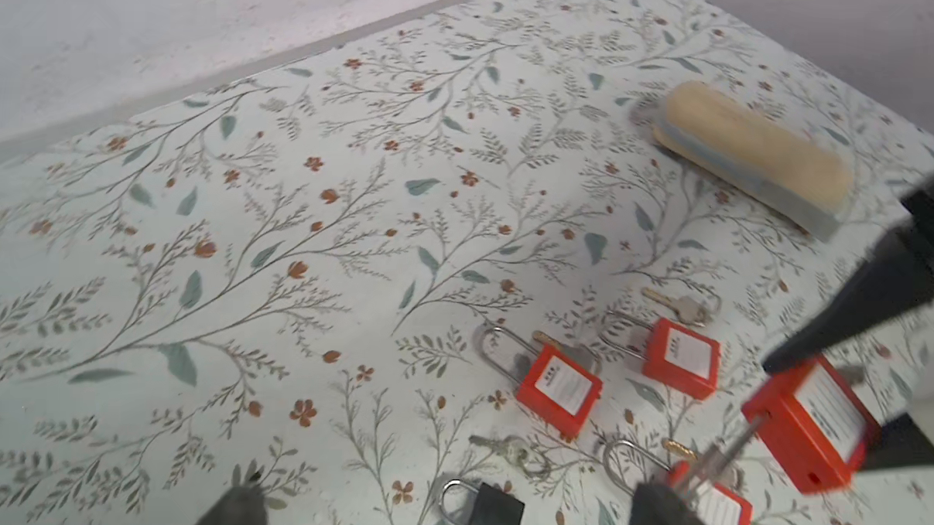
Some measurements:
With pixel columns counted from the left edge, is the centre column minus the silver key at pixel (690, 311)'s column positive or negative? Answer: negative
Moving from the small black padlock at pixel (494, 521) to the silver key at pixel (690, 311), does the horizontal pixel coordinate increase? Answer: yes
